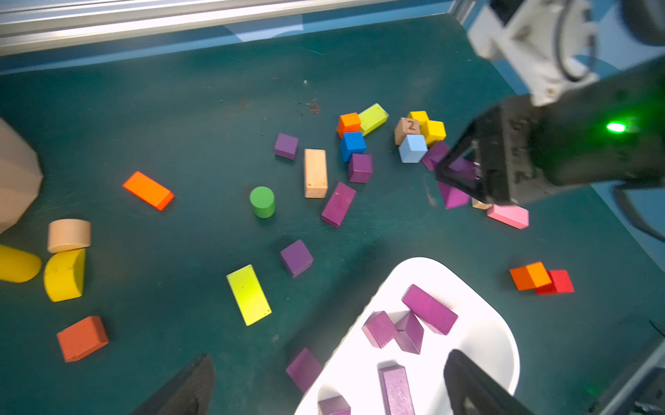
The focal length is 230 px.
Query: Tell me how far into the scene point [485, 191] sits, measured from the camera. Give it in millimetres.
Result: About 164 mm.
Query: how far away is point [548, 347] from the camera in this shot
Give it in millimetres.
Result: About 325 mm.
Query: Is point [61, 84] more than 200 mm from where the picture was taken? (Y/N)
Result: Y.
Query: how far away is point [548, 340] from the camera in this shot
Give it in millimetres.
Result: About 329 mm.
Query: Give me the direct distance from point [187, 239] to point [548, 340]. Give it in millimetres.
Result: About 508 mm.
